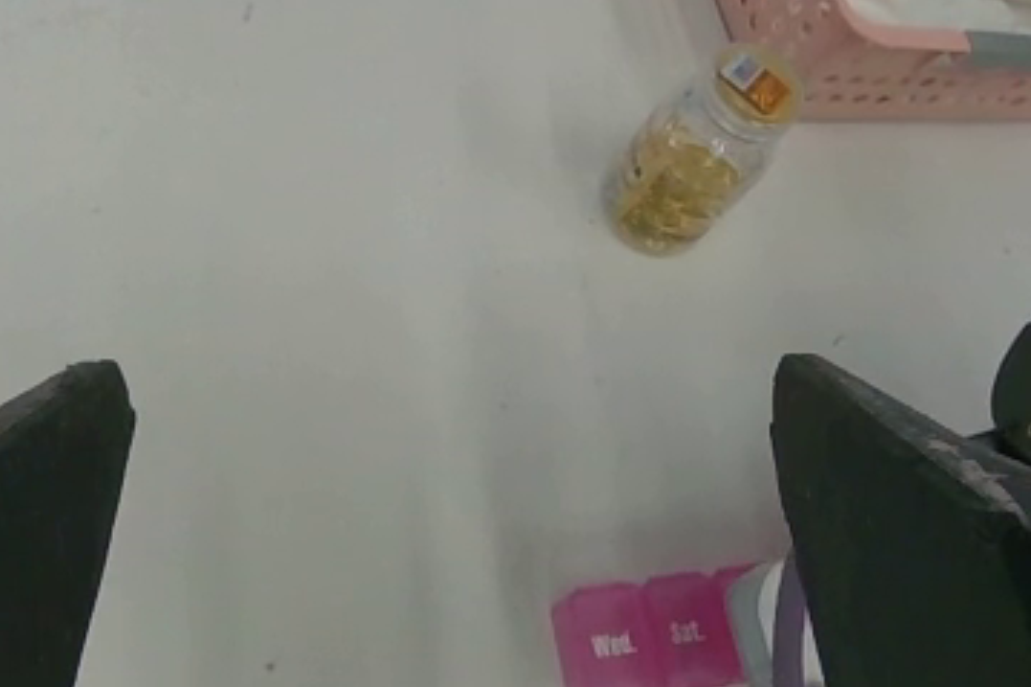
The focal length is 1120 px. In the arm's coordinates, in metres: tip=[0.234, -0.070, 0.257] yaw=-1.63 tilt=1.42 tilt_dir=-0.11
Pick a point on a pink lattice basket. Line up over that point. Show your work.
Pink lattice basket: pixel (862, 67)
Where the gripper would land: (223, 682)
Error right in the picture ~ 0.254 m
Error up in the picture ~ 0.261 m
Picture right, in the arm's axes = (cos(yaw), sin(yaw)) = (cos(-1.63), sin(-1.63)) = (-0.059, -0.998)
Picture up, in the arm's axes = (-sin(yaw), cos(yaw)) = (0.998, -0.059)
Move = error right * picture right + error up * picture up = 0.254 * (-0.059, -0.998) + 0.261 * (0.998, -0.059) = (0.245, -0.269) m
Target = tip + move = (0.234, -0.070) + (0.245, -0.269) = (0.479, -0.339) m
Distance to move = sqrt(0.245**2 + (-0.269)**2) = 0.364 m
Lined up before the move (within 0.02 m)? 0.364 >= 0.02, so no
